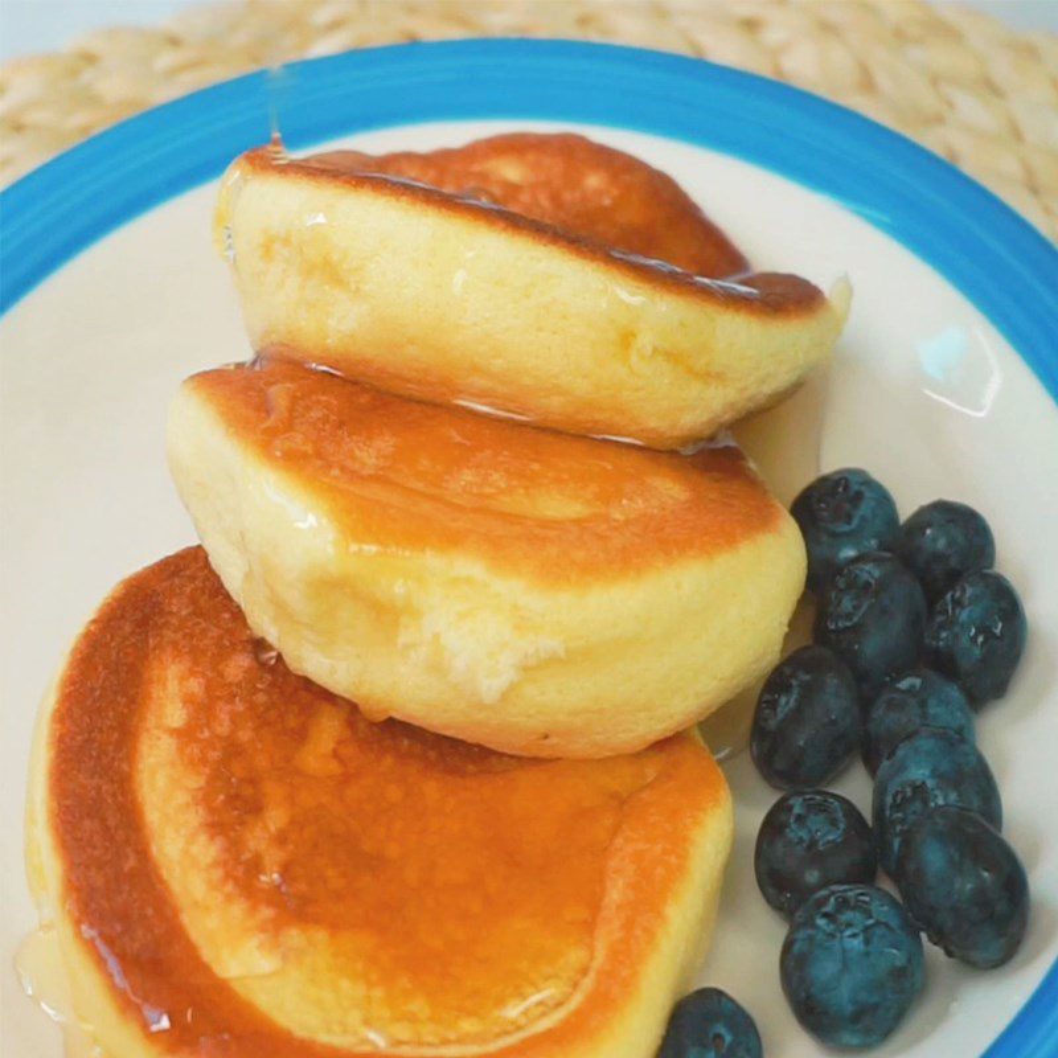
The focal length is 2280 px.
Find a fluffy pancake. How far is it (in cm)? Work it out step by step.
Pixel: (517, 283)
Opposite edges: (216, 225), (829, 347)
Span in the image = sqrt((829 - 216)^2 + (347 - 225)^2) = 625 px
True span ≈ 7.7 cm
Depth = focal length * true span / span in the image = 2280 * 7.7 / 625 = 28.1 cm
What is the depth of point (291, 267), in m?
0.283
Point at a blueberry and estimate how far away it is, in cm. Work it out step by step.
Pixel: (852, 964)
Opposite edges: (847, 1046), (856, 885)
Span in the image = sqrt((856 - 847)^2 + (1046 - 885)^2) = 161 px
True span ≈ 1.8 cm
Depth = focal length * true span / span in the image = 2280 * 1.8 / 161 = 25.5 cm
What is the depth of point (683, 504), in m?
0.279
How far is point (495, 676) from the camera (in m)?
0.265
